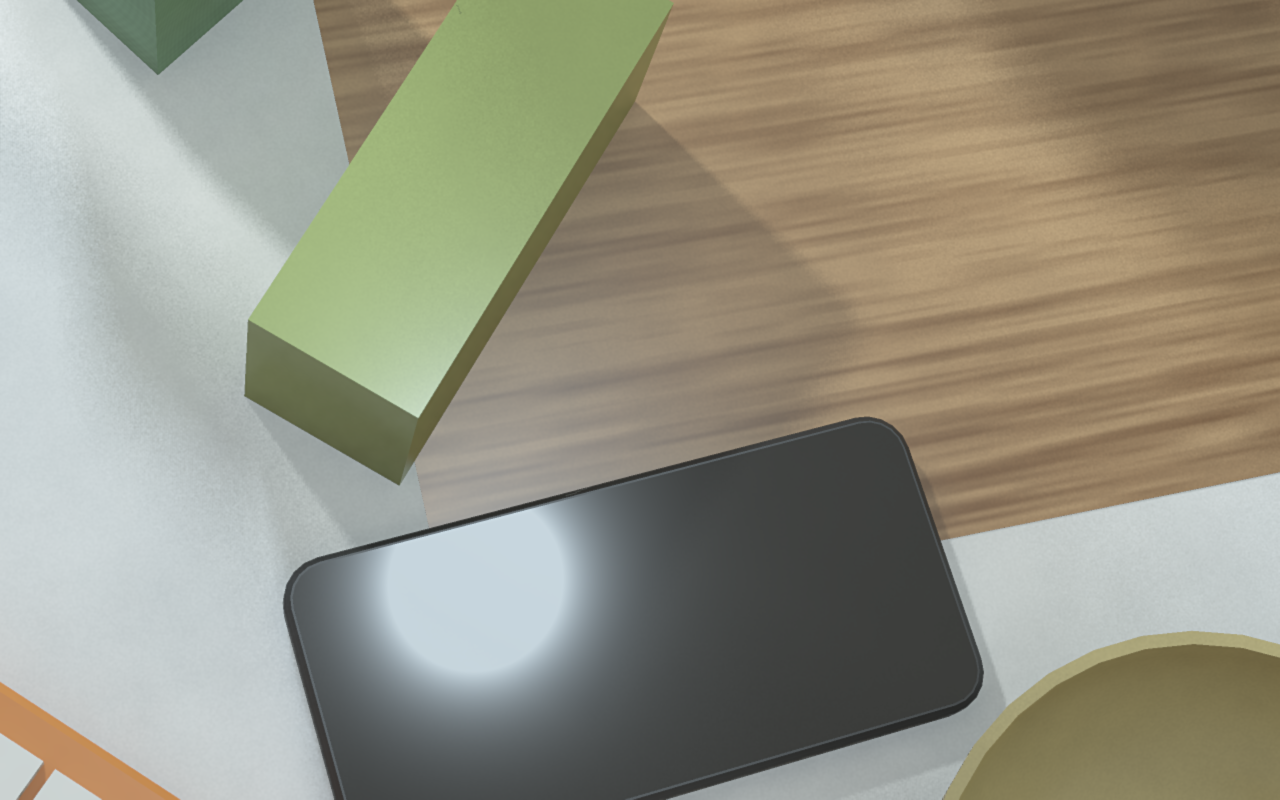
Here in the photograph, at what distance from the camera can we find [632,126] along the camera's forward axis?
2.004 ft

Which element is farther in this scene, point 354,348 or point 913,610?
point 913,610

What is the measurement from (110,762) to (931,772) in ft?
0.608

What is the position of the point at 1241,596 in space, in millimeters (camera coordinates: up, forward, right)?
(-47, 600, 145)

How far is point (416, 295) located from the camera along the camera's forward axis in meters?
0.531

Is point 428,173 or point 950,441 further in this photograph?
point 950,441

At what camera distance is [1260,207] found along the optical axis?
63.3cm

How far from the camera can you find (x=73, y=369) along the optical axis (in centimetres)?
57.0

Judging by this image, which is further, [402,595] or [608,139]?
[608,139]

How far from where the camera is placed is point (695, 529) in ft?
1.883

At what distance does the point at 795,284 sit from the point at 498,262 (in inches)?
3.82

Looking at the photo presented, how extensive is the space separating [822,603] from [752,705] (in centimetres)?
2.9

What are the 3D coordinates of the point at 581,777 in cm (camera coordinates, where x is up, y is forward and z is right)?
(-8.4, 55.3, -1.3)

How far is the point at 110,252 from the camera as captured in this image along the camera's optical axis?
580mm

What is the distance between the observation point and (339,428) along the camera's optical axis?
558 millimetres

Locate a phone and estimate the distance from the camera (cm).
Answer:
[640,630], 56.5 cm

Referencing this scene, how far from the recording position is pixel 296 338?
0.524 metres

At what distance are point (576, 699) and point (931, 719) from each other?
0.082m
